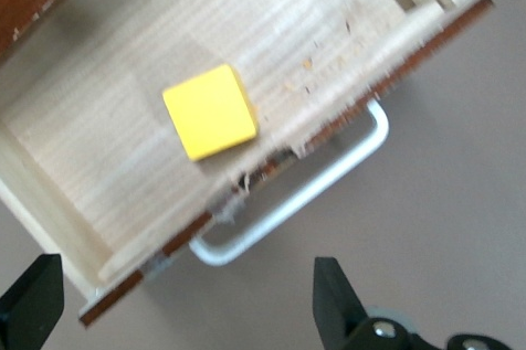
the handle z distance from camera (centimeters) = 30
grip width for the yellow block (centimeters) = 5
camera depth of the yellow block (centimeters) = 28
